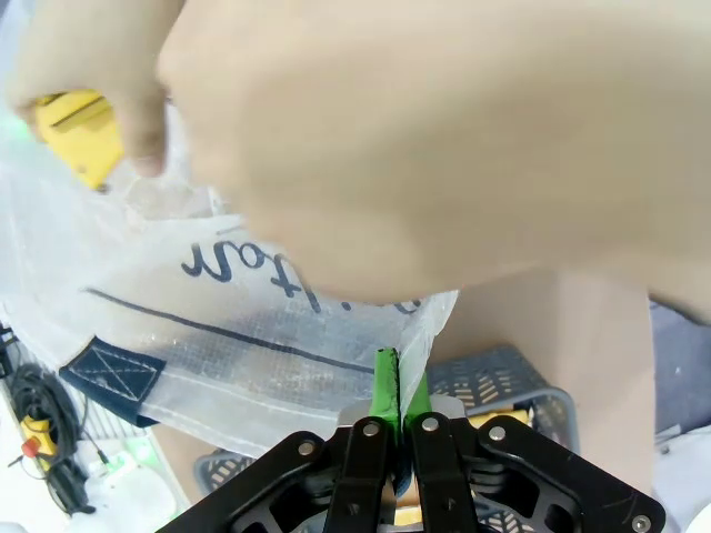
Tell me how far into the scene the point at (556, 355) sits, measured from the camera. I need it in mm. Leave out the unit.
360

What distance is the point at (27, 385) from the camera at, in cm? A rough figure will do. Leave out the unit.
64

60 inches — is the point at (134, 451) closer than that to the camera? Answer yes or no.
yes

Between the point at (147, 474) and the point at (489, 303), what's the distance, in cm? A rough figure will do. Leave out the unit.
68

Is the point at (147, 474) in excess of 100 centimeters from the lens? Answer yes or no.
no

